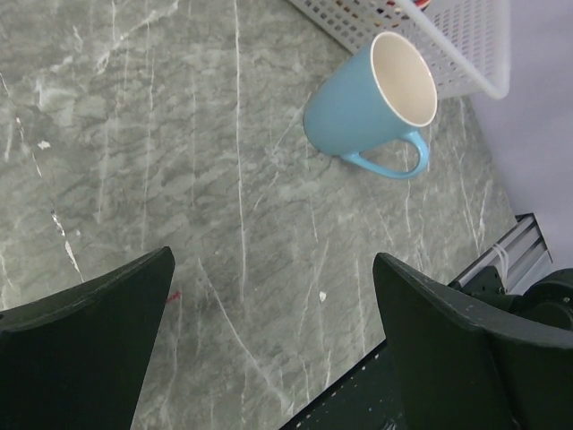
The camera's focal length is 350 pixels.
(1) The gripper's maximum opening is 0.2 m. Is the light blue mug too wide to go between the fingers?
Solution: Nope.
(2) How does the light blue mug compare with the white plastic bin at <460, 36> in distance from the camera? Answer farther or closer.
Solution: closer
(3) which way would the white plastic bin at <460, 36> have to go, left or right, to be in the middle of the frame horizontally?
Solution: left
